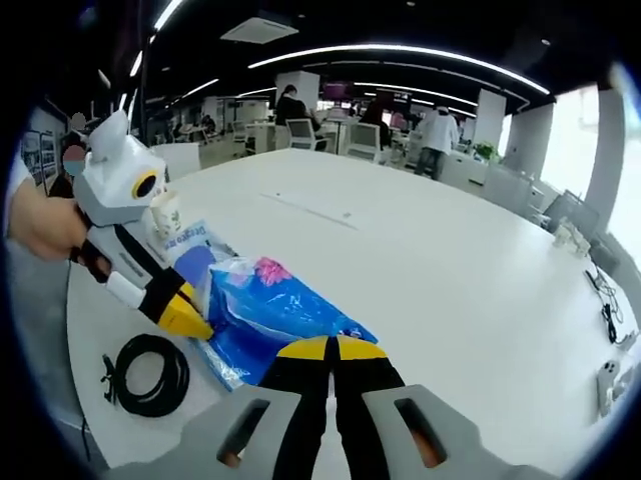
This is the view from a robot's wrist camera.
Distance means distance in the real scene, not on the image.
Q1. Kindly provide the distance between the point at 469,167 and the point at 464,251. Roughly is fine.
A1. approx. 2.7 m

Q2. depth of the point at 484,132
Roughly is fine.
A2. approx. 3.6 m

Q3. Guess how far the point at 197,169 is from the lens. Roughly is fine.
A3. approx. 1.8 m

Q4. the depth at the point at 469,167? Roughly is fine.
A4. approx. 2.3 m

